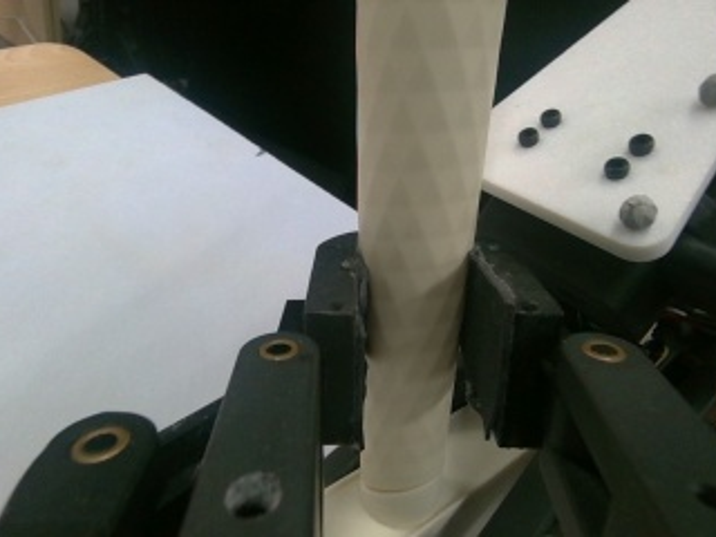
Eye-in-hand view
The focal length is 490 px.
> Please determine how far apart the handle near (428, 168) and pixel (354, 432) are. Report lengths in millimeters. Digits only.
46
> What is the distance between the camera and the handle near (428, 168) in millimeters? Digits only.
82
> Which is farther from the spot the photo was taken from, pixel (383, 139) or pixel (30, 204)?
pixel (30, 204)
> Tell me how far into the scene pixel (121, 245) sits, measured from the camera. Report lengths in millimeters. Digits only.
272
